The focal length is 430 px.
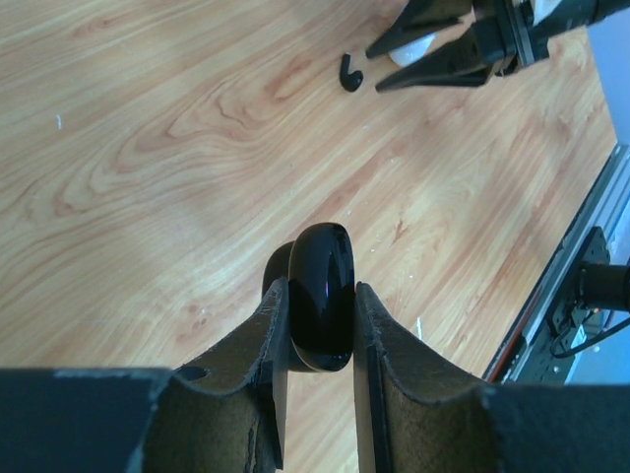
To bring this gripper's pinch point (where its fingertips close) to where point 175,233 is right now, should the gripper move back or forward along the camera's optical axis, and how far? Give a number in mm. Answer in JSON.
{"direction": "forward", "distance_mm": 118}

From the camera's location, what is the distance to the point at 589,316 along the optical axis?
60.0cm

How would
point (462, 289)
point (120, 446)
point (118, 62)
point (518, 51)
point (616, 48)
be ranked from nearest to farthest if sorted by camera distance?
1. point (120, 446)
2. point (518, 51)
3. point (118, 62)
4. point (462, 289)
5. point (616, 48)

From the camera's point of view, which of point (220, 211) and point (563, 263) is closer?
point (220, 211)

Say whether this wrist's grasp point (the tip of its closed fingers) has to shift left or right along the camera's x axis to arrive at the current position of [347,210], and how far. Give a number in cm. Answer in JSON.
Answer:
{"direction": "right", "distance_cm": 2.4}

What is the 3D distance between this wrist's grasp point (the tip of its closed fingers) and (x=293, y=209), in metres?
0.174

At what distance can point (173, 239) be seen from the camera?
26.7 cm

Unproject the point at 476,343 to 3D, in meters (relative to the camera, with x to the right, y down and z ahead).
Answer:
(0.174, 0.115, 0.451)

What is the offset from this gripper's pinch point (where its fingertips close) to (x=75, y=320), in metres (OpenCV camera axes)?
(-0.134, 0.027, 0.086)

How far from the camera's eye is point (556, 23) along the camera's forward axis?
0.237m

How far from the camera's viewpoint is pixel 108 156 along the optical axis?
0.245 meters

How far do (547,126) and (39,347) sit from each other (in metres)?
0.590

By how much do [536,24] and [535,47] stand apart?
0.016 meters

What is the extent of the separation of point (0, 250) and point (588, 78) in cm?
74.2

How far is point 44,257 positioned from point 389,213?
258mm

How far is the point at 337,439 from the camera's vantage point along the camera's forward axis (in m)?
0.339

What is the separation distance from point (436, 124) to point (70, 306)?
34.4 centimetres

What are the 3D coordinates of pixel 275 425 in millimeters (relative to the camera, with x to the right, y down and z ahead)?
(-9, 41, 93)

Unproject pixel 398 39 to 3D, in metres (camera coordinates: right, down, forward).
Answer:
(0.064, -0.150, 0.324)

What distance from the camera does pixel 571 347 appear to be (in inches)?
22.29

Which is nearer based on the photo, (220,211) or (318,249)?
(318,249)

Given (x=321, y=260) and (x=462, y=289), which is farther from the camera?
(x=462, y=289)

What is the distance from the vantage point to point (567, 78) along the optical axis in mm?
584

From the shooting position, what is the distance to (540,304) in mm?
531

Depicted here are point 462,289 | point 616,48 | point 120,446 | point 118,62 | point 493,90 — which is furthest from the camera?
point 616,48

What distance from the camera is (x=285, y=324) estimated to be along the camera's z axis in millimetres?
113

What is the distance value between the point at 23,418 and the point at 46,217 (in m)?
0.231
